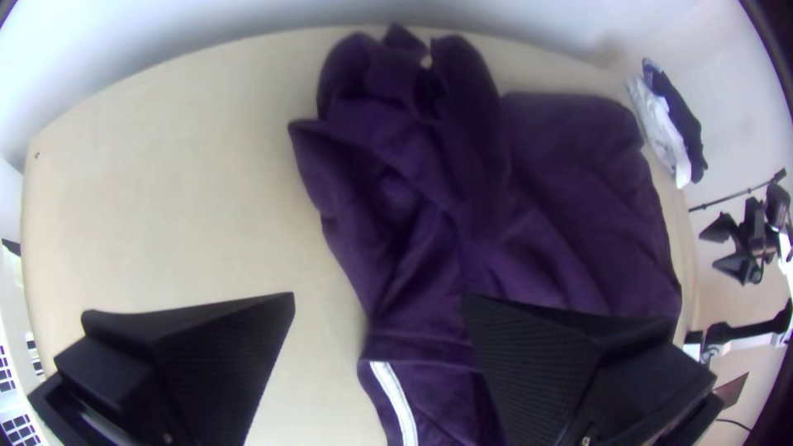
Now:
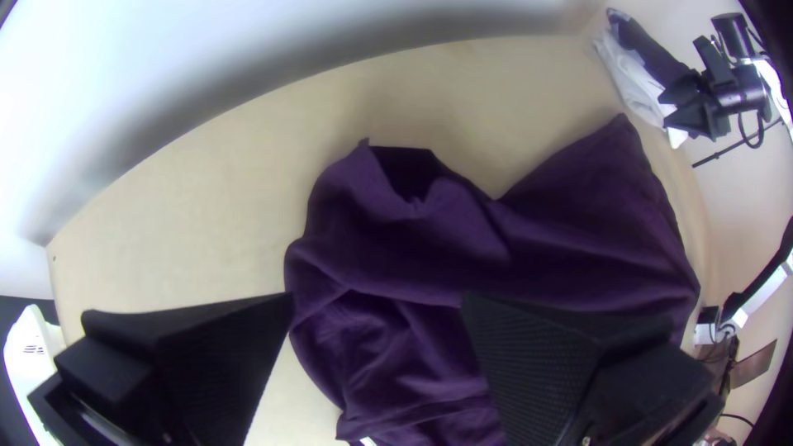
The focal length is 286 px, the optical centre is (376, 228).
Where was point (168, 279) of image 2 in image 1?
[229, 197]
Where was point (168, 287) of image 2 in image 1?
[225, 209]
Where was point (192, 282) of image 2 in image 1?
[273, 206]
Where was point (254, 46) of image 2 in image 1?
out of view
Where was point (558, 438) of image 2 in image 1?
on the gripper
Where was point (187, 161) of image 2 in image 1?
[285, 59]
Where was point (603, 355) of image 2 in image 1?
on the gripper
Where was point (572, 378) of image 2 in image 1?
on the gripper
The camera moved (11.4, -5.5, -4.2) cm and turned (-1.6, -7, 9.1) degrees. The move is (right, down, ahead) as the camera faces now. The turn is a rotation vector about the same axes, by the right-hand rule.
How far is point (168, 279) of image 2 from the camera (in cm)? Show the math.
In image 1: (229, 197)
Lens distortion: too large to triangulate
Depth ~ 19.8 cm
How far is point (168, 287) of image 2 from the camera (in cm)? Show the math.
In image 1: (225, 209)
Lens distortion: too large to triangulate
Depth ~ 19.7 cm
